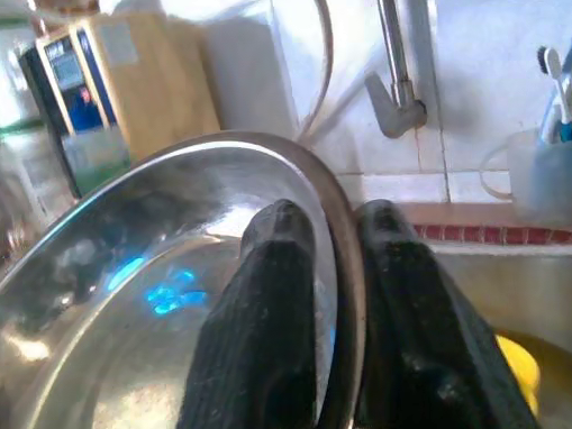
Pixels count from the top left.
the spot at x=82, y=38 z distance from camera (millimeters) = 522
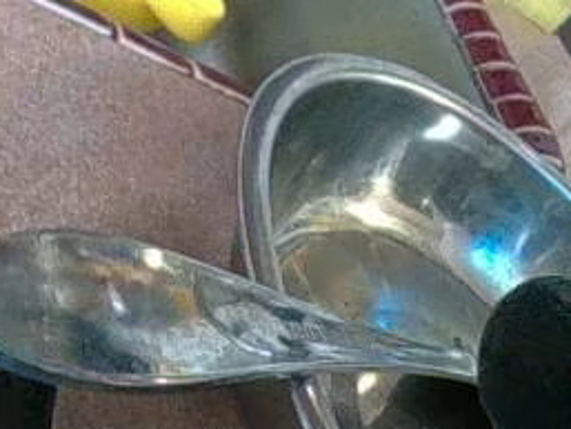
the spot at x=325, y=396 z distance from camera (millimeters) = 114
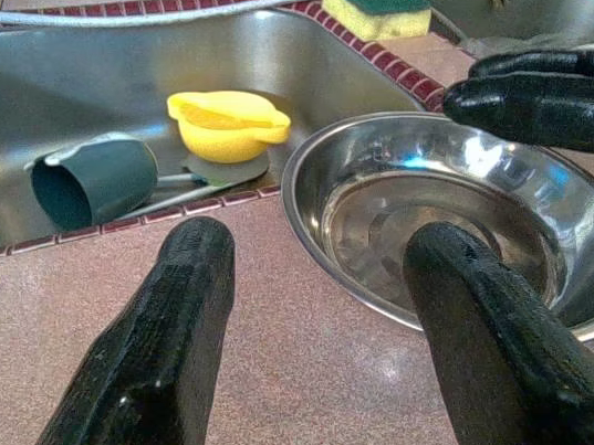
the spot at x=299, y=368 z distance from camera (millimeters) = 166
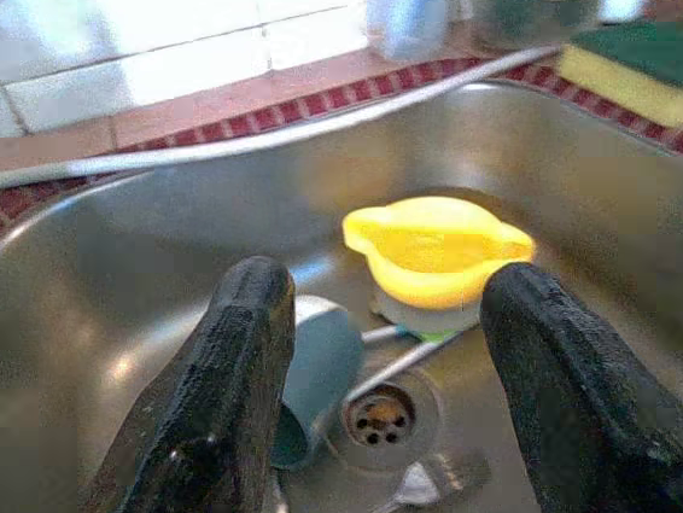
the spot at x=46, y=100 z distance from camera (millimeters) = 357
